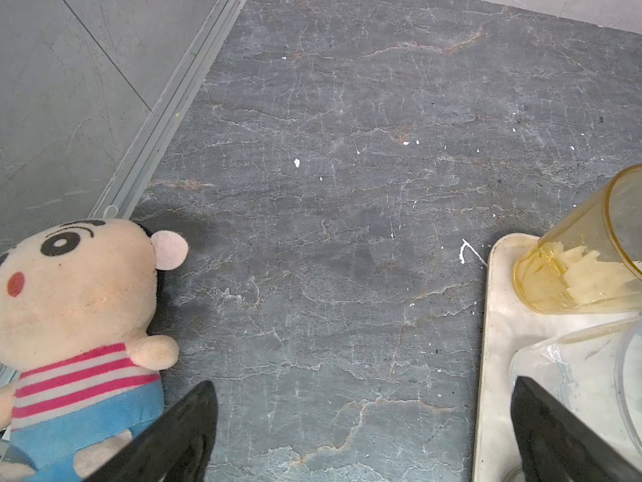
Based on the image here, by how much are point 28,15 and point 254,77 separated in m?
0.196

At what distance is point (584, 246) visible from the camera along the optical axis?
17.3cm

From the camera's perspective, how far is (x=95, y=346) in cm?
24.2

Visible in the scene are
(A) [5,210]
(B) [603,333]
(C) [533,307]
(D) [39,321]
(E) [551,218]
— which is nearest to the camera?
(B) [603,333]

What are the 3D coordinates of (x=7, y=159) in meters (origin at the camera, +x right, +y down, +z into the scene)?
(-0.280, -0.070, 0.321)

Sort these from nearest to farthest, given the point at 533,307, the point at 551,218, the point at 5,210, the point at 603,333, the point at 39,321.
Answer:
the point at 603,333
the point at 39,321
the point at 533,307
the point at 551,218
the point at 5,210

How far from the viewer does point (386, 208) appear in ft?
1.055

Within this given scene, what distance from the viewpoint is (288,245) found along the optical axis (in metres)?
0.319

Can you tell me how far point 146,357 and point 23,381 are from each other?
0.223 ft

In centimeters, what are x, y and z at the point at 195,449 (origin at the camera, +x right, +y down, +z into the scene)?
(-3.4, 5.4, 9.3)

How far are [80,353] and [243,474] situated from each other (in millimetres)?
146

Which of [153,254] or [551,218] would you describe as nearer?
[153,254]

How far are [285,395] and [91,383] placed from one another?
135mm

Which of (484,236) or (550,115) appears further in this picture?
(550,115)

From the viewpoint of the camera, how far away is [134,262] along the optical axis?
0.834 feet

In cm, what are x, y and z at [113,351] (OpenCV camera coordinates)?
(-14.4, 7.3, 24.5)

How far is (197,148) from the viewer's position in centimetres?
36.7

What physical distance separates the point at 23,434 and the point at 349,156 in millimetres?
319

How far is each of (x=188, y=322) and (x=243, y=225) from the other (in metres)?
0.099

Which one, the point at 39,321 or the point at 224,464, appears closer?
the point at 39,321

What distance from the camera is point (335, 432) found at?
0.861 feet

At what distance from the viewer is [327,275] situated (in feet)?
1.002

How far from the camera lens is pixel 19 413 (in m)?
0.228
